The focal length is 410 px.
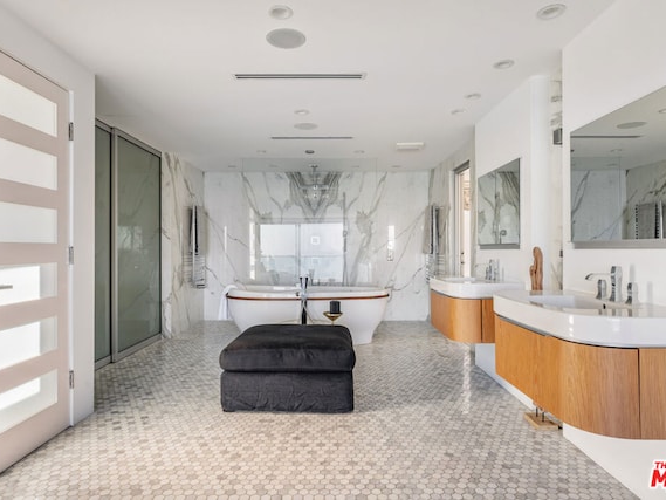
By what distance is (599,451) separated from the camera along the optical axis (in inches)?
86.6

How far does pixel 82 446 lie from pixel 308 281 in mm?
3342

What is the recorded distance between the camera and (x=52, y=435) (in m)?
2.52

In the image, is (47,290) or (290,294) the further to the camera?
(290,294)

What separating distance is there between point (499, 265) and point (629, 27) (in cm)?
202

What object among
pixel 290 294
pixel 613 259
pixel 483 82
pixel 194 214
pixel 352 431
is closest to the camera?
pixel 613 259

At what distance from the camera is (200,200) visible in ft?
21.4

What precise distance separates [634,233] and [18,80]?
3394 mm

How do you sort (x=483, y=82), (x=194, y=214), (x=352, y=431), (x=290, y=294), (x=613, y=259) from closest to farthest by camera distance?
(x=613, y=259), (x=352, y=431), (x=483, y=82), (x=290, y=294), (x=194, y=214)

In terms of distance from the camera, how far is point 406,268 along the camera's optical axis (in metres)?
6.74

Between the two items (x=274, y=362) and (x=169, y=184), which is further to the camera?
(x=169, y=184)

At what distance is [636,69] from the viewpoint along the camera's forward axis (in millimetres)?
1989

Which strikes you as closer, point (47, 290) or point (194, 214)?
point (47, 290)

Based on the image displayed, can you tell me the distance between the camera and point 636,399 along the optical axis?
1.55m

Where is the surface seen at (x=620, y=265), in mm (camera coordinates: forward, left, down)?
(2155, -1522, 80)

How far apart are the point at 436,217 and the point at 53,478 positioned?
5.35m

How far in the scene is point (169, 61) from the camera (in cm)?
277

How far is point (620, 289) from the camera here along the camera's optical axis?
208 cm

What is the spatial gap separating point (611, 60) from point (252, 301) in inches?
159

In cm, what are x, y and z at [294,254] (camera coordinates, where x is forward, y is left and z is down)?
(555, 53, 6)

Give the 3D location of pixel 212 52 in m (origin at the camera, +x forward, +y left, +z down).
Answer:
(2.65, 0.79, -1.29)

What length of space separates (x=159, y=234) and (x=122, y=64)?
286cm

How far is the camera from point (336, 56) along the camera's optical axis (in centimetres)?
271
